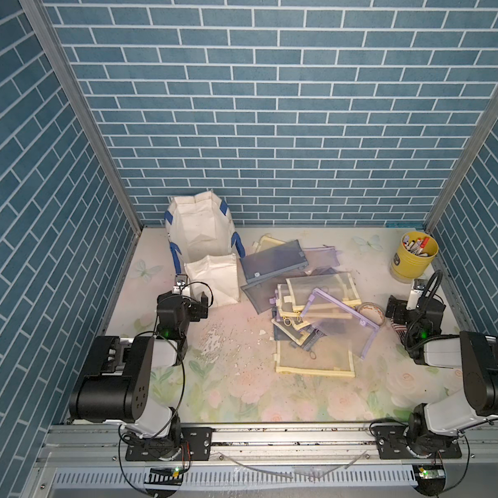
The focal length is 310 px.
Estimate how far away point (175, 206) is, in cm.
99.4
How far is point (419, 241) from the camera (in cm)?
102.3
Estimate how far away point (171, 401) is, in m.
0.82
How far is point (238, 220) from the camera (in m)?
1.26
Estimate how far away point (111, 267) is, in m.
1.09
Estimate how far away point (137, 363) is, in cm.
47.8
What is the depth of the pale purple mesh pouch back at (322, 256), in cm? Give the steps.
Edge pixels: (305, 258), (340, 255)
Physical size ≈ 13.2 cm
Size in pixels = √((340 − 305)² + (258 − 255)²) = 35 px
Depth = focal length × physical size / size in pixels = 310 × 13.2 / 35 = 116.9 cm
